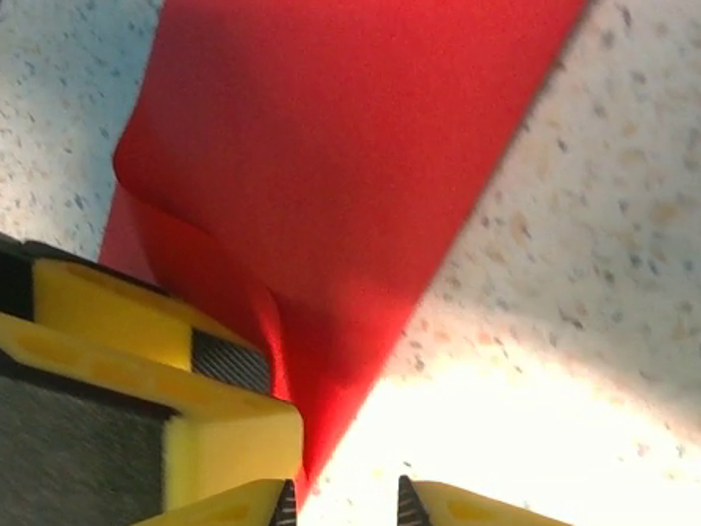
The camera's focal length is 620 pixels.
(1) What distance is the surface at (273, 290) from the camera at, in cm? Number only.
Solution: 15.0
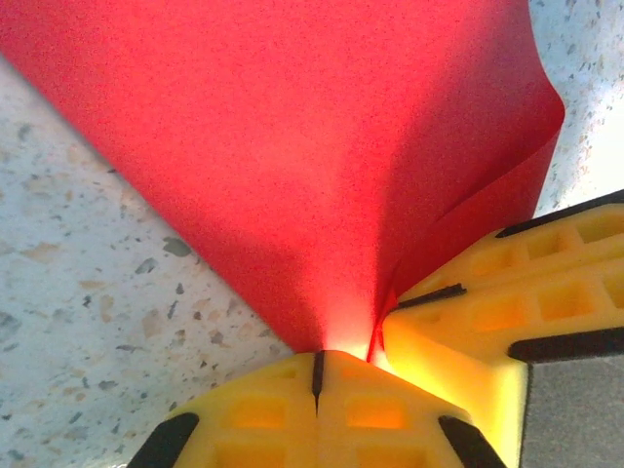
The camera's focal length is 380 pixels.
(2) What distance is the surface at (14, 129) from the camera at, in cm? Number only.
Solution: 5.0
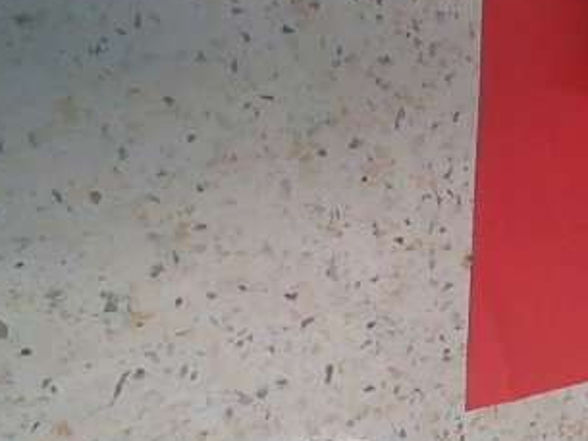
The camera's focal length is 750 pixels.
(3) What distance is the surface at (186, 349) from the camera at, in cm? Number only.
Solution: 15.9
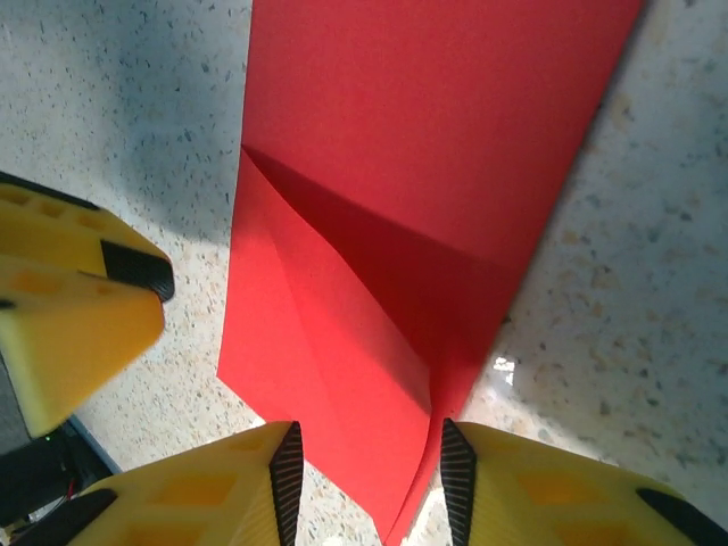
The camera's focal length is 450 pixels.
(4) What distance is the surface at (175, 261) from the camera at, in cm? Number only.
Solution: 19.2
